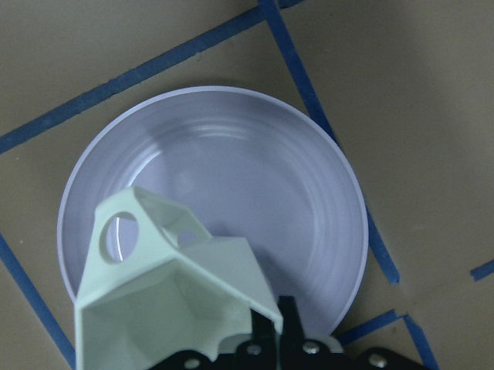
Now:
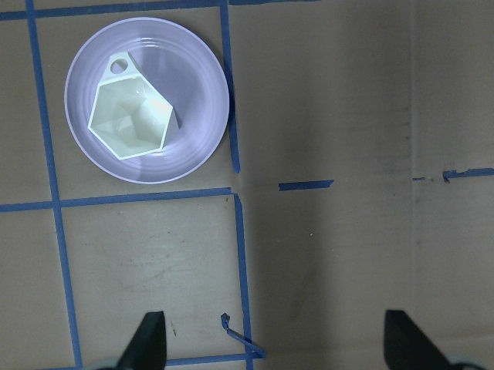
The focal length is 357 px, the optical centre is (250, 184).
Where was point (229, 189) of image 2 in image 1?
[392, 312]
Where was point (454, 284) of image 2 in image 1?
out of view
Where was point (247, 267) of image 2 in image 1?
out of view
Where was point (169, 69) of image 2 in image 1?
[223, 165]
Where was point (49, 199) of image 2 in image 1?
out of view
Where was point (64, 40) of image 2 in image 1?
[27, 188]
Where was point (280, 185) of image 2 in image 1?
[474, 272]
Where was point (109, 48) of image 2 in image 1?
[109, 172]
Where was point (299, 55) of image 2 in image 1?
[436, 47]
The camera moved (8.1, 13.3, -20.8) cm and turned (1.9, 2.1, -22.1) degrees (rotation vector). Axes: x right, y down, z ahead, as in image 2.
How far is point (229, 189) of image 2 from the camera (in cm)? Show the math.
Match in image 1: (392, 312)
Lens distortion: small
With the camera's turn undone = (392, 312) rotated by (-1.9, -2.1, 22.1) degrees = (319, 366)
Disparity in y = 366 - 189 = 177 px
Pixels from centre = 366 - 184 = 182 px
Depth = (focal length × move down - pixels from centre × move ahead) / disparity = (357 × 13.3 - 182 × (-20.8)) / 177 = (4748.1 - (-3785.6)) / 177 = 8533.7 / 177 = 48.2 cm
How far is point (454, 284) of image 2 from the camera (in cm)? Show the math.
Match in image 1: out of view, so can't triangulate
Depth ≈ 51.0 cm
